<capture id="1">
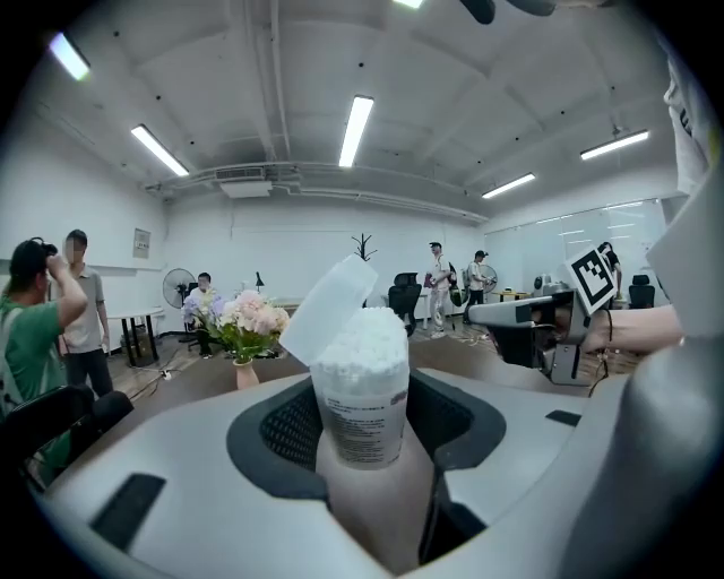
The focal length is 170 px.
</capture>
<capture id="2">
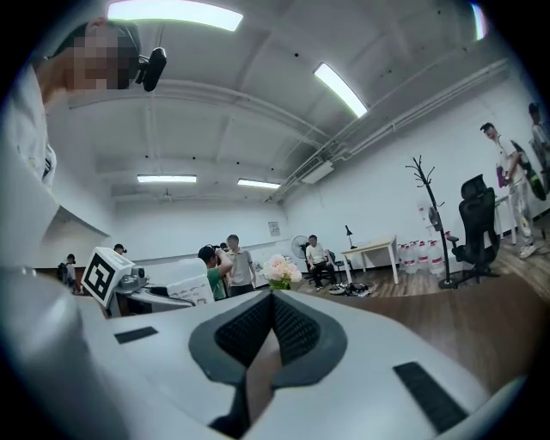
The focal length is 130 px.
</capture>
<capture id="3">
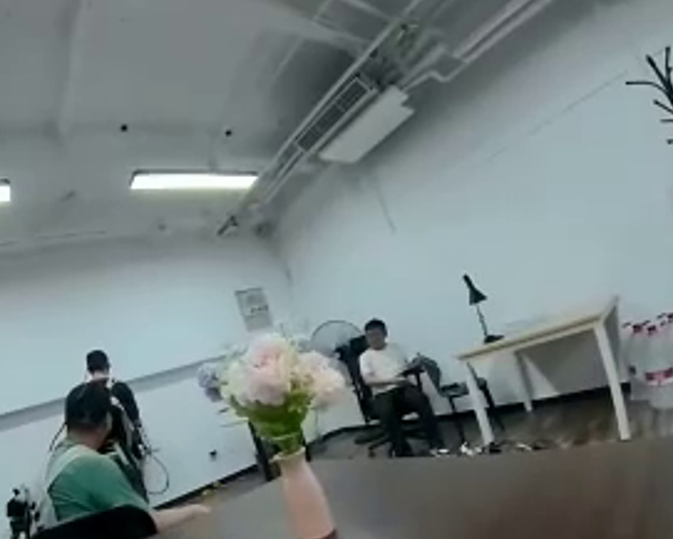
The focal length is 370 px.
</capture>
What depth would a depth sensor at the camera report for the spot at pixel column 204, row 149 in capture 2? Roughly 7.4 feet
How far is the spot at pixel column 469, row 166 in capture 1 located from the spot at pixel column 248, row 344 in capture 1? Roughly 15.2 feet
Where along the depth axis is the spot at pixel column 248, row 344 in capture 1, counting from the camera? Roughly 1.0 feet
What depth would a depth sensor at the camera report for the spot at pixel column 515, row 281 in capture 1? Roughly 10.7 feet
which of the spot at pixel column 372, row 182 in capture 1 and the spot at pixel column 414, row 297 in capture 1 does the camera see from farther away The spot at pixel column 372, row 182 in capture 1
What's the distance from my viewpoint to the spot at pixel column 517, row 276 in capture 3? Roughly 9.8 feet
